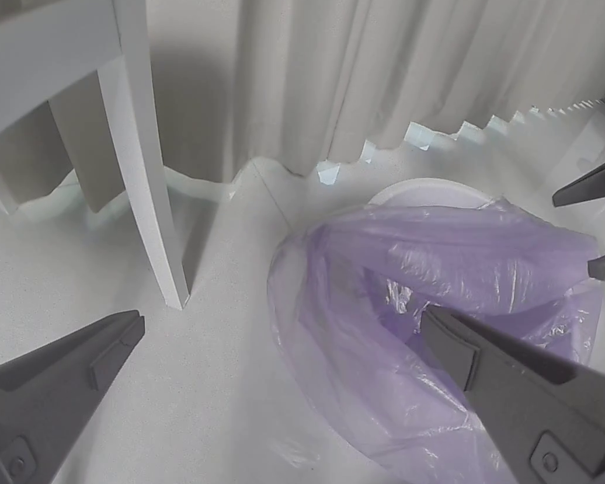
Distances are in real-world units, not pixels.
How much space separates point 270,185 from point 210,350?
1.077ft

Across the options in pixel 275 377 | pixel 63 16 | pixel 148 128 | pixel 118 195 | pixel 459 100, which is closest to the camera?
pixel 63 16

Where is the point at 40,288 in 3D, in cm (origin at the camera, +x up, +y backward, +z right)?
(-9.4, -37.1, -39.1)

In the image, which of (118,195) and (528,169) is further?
(528,169)

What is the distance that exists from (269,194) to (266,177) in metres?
0.047

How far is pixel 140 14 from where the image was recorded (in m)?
0.122

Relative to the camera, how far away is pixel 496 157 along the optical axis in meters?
0.833

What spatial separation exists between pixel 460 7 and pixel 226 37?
0.522 m

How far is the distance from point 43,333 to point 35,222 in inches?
8.54

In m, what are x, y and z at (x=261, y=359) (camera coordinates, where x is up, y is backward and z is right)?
(-0.159, -0.407, -0.052)

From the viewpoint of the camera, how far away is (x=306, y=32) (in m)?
0.375

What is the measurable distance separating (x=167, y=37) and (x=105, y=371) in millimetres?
420

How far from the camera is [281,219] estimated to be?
0.551 m

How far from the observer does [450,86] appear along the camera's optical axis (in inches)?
26.14

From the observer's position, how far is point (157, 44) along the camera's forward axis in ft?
1.096

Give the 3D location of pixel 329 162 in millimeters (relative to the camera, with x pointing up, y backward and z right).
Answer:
(176, -666, 63)

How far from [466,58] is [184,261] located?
2.485 feet

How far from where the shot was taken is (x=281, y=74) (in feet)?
1.475

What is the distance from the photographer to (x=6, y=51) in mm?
55

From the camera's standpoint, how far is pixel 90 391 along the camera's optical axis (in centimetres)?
7.0

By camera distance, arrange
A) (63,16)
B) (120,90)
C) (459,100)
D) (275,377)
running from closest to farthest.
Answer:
(63,16)
(120,90)
(275,377)
(459,100)

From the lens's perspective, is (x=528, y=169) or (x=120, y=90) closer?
(x=120, y=90)

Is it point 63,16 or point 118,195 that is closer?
point 63,16
